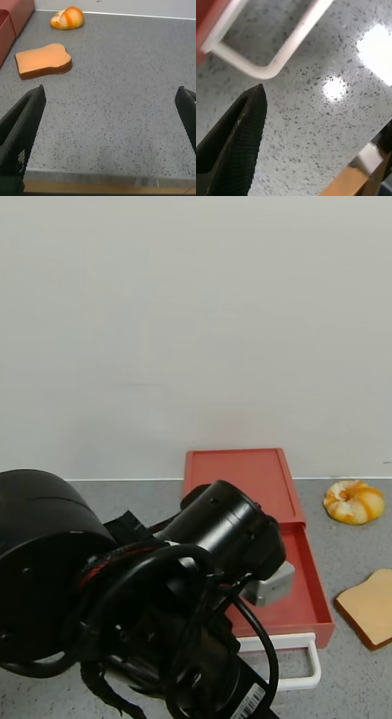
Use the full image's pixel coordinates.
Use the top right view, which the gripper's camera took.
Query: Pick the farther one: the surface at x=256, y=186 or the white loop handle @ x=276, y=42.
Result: the surface at x=256, y=186
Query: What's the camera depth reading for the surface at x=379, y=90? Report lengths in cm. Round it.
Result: about 24 centimetres
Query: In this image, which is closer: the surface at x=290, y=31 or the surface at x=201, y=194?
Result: the surface at x=201, y=194
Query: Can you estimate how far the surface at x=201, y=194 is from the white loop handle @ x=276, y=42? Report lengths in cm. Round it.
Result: about 17 centimetres
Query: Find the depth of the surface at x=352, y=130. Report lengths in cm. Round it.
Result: about 25 centimetres
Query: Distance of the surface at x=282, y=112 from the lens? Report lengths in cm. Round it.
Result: about 24 centimetres
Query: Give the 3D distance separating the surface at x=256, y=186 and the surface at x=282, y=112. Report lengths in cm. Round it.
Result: about 9 centimetres
